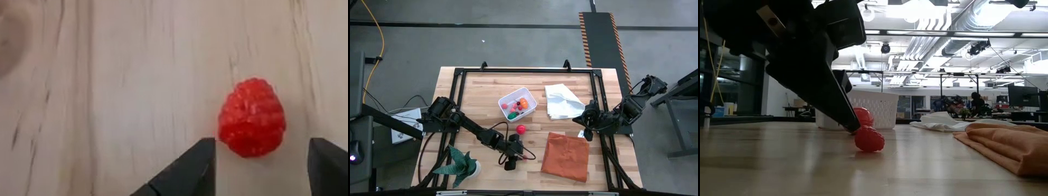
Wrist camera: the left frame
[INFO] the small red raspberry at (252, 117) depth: 11.9 centimeters
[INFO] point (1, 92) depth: 13.0 centimeters
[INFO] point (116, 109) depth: 13.1 centimeters
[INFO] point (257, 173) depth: 12.7 centimeters
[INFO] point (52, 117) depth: 12.8 centimeters
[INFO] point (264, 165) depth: 12.8 centimeters
